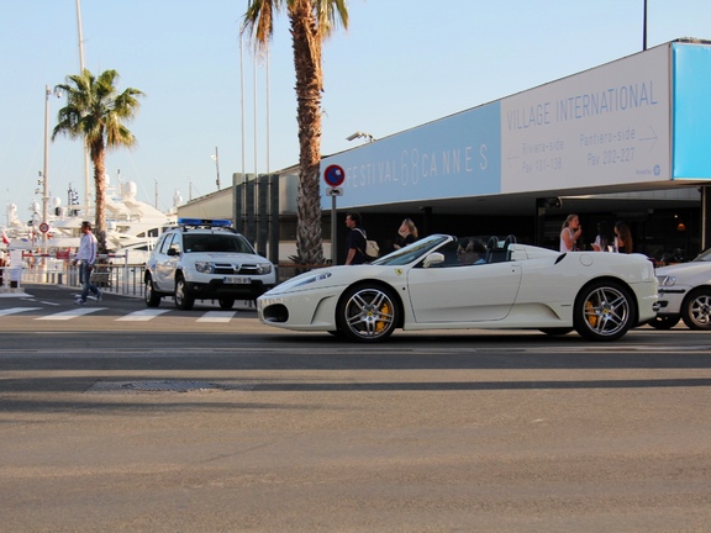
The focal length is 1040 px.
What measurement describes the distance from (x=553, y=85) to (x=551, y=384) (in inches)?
567

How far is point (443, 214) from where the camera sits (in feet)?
127

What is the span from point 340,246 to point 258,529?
38.0m

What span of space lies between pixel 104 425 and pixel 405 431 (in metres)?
2.04

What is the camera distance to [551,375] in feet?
31.4

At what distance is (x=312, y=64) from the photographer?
81.7 feet

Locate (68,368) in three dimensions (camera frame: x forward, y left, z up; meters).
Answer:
(9.78, 2.70, -0.96)

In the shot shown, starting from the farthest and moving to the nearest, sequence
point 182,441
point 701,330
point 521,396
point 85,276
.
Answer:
point 85,276, point 701,330, point 521,396, point 182,441

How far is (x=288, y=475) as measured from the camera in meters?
5.65

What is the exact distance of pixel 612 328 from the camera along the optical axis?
1286cm

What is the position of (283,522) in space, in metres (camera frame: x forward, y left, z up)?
(4.76, 0.33, -1.18)

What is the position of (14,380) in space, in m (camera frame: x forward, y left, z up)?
(8.94, 2.93, -0.98)

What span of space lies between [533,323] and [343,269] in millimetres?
2414

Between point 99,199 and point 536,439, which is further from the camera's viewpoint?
point 99,199

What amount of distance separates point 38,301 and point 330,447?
19869 millimetres

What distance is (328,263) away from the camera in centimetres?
2667

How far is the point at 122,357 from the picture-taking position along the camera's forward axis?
10.7m

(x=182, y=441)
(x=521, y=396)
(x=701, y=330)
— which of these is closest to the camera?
(x=182, y=441)

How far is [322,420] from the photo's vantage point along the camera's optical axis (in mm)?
7257

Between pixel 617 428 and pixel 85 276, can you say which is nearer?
pixel 617 428

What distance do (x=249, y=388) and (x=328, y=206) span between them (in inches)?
1149

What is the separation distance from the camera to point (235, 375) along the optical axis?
368 inches
